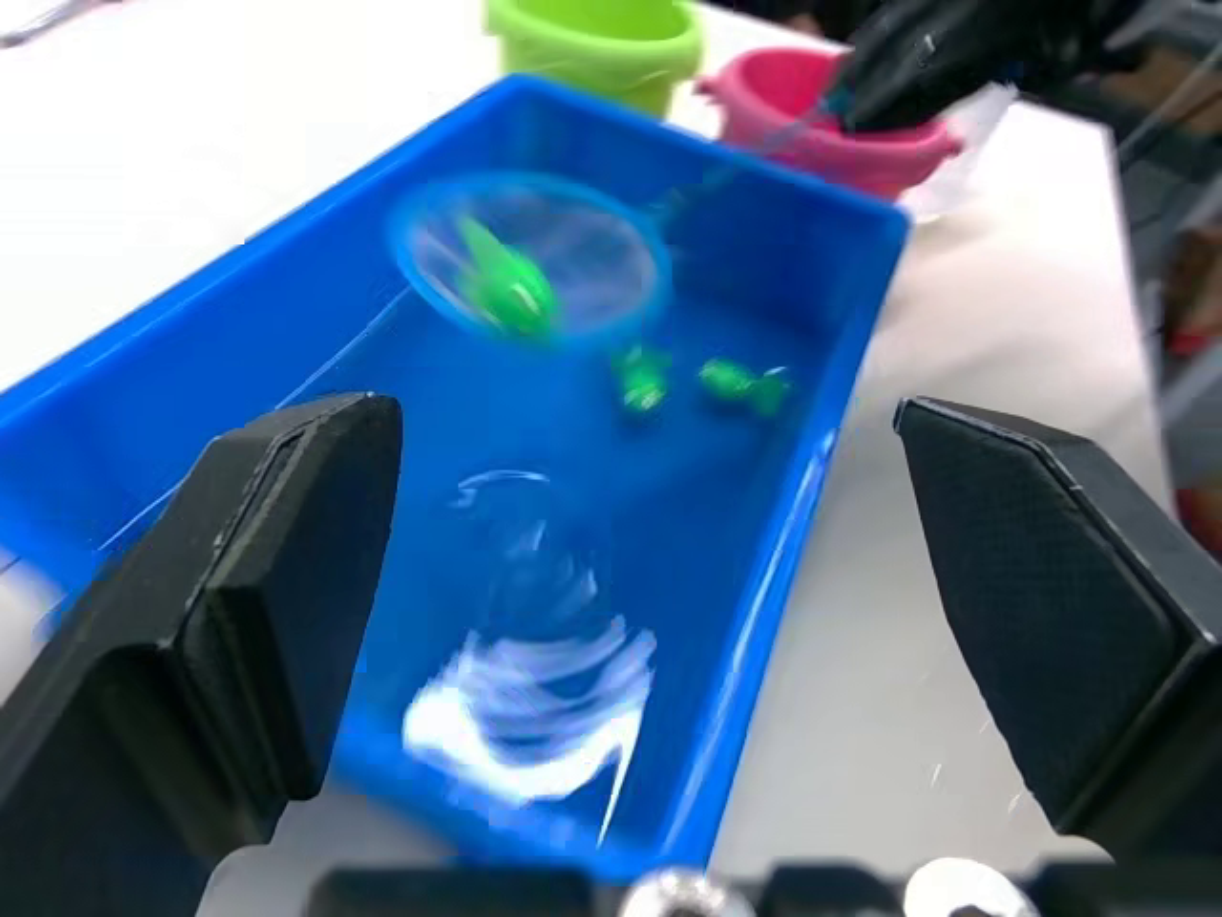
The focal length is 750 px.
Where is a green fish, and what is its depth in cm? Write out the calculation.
Pixel: (732, 383)
Edge pixels: (704, 382), (787, 393)
Apparent size = sqrt((787 - 704)**2 + (393 - 382)**2) = 84 px
Real size ~ 3.6 cm
Depth = focal length * real size / apparent size = 750 * 3.6 / 84 = 32.1 cm
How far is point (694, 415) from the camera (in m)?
0.301
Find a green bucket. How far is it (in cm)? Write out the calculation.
Pixel: (625, 52)
Edge pixels: (503, 58), (699, 58)
Apparent size = 699 - 503 = 196 px
Real size ~ 10.8 cm
Depth = focal length * real size / apparent size = 750 * 10.8 / 196 = 41.3 cm
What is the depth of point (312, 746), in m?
0.068
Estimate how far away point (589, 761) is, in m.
0.202
